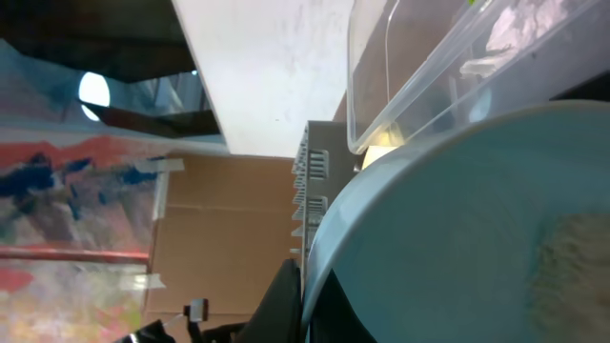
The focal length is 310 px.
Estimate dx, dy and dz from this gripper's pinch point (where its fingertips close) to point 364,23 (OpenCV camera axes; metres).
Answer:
(0.054, -0.160, 0.168)

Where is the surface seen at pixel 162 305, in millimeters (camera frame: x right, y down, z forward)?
(-494, 479, 1087)

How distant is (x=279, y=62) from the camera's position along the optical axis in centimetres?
67.8

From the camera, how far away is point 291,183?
4.038 ft

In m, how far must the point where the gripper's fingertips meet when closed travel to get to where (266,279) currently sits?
1.106

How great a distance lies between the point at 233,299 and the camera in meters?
1.111

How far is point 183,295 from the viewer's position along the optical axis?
1097 millimetres

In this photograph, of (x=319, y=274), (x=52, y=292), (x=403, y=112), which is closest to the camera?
(x=319, y=274)

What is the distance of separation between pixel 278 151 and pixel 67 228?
2.687ft

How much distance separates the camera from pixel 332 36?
1.946 ft

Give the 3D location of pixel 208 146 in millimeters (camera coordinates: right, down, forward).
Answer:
(-377, -96, 1245)

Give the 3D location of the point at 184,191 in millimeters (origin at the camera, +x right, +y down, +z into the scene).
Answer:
(-455, 81, 1194)

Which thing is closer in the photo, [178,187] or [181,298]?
[181,298]

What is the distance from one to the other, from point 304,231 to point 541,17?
0.475 metres

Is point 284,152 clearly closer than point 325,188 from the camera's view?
No

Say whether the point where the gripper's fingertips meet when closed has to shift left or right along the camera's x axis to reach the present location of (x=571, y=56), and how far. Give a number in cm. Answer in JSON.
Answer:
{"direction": "right", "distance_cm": 10.9}

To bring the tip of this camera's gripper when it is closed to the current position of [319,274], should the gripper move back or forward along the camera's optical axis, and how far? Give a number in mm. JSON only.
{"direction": "back", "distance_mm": 19}

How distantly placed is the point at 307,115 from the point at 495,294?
808 mm

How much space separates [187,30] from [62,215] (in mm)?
944

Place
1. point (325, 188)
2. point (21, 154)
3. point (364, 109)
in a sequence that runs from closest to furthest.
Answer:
point (364, 109) < point (325, 188) < point (21, 154)

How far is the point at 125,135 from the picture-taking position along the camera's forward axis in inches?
47.83

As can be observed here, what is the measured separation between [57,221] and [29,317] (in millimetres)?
321

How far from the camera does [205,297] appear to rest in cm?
110.8

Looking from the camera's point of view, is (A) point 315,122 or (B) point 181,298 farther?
(B) point 181,298

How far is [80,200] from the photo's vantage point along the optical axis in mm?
1139

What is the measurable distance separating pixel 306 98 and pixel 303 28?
0.258m

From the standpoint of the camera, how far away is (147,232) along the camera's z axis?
3.739ft
